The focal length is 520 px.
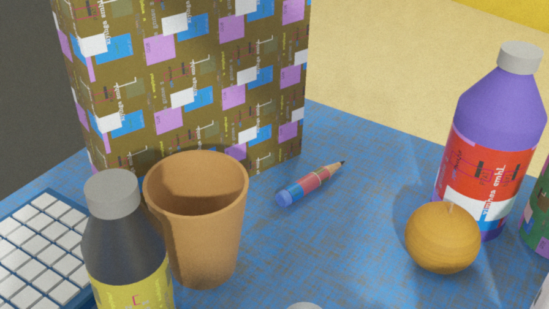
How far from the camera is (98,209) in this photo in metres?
0.29

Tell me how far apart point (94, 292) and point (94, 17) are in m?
0.18

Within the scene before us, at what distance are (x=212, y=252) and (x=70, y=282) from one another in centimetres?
11.7

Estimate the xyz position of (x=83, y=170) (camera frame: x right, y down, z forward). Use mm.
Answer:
(-196, 16, 533)

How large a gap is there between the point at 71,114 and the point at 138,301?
57.0 cm

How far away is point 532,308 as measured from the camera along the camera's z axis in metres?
0.36

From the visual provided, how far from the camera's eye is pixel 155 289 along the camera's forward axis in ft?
1.09

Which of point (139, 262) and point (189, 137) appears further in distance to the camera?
point (189, 137)

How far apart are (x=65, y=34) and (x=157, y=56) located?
6.6cm

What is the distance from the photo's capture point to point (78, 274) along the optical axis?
40.7 centimetres

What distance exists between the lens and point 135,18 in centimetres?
36.4

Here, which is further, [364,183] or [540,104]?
[364,183]

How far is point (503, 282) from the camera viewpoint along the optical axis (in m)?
0.43

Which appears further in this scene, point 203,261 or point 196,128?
point 196,128

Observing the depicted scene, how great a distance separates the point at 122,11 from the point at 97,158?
0.459 feet

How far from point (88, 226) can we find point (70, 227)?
0.16 metres

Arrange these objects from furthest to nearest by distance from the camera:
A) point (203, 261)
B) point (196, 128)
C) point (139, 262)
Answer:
point (196, 128) > point (203, 261) > point (139, 262)

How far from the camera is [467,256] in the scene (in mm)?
407

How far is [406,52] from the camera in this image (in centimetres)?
257.4

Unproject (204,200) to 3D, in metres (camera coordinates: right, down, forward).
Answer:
(-0.058, 0.038, 0.435)

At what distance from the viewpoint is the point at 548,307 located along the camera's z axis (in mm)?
337

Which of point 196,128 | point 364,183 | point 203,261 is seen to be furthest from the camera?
point 364,183

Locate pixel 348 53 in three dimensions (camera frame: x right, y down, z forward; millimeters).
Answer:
(364, -493, 2550)
